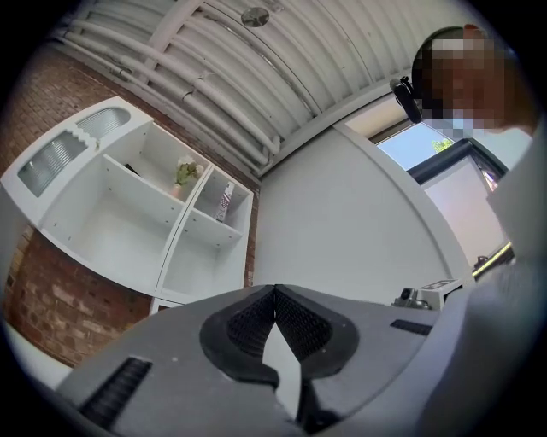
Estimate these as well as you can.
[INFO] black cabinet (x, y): not found
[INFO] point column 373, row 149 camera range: 68.8 centimetres
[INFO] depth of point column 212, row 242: 66.6 centimetres
